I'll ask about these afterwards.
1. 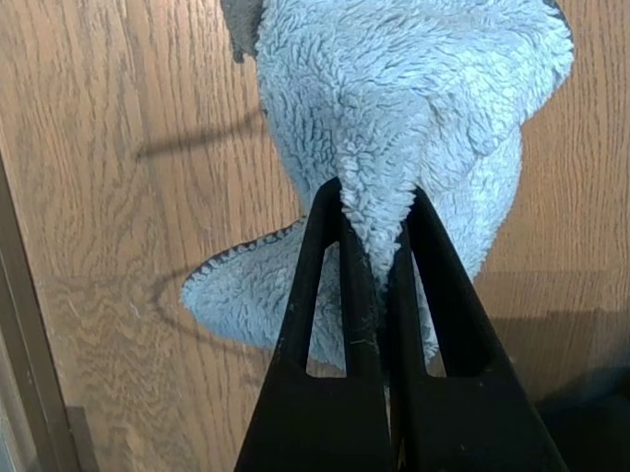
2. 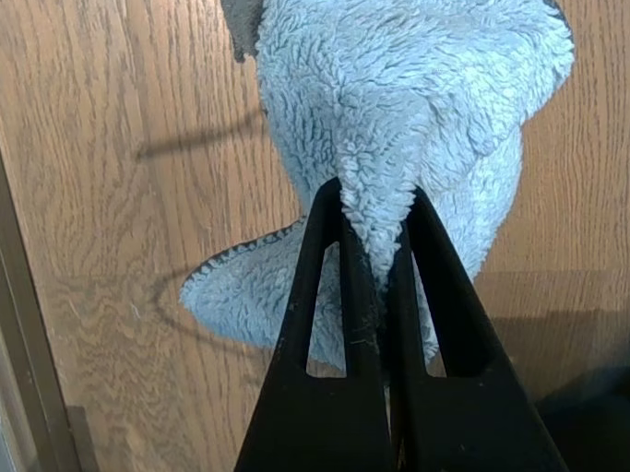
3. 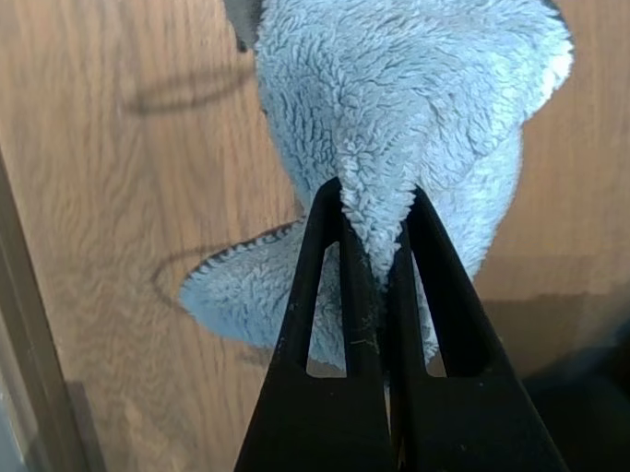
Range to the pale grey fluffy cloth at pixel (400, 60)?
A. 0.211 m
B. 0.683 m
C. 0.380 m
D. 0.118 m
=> D
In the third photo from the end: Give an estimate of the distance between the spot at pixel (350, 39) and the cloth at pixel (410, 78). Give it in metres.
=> 0.015 m
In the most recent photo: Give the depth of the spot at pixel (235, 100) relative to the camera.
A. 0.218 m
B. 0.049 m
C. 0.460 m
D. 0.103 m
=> C
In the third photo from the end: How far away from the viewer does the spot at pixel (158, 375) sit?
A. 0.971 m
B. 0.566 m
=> B
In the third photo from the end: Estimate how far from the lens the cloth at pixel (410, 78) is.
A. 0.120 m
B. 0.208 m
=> A
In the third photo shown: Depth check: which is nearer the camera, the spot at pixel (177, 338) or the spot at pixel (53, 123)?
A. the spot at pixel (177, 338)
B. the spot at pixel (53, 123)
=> B
